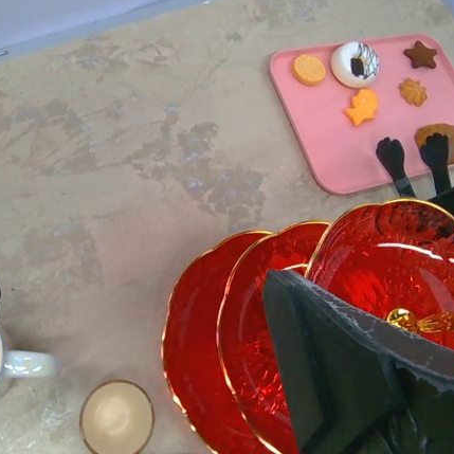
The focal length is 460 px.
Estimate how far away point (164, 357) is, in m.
0.437
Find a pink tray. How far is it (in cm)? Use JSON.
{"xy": [321, 148], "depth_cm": 59.7}
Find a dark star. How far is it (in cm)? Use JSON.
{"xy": [423, 55], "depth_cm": 68.8}
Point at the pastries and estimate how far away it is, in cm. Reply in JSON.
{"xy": [363, 107], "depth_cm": 62.7}
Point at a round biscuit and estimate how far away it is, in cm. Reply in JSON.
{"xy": [309, 70], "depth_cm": 63.1}
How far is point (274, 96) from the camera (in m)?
0.616
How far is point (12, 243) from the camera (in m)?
0.478
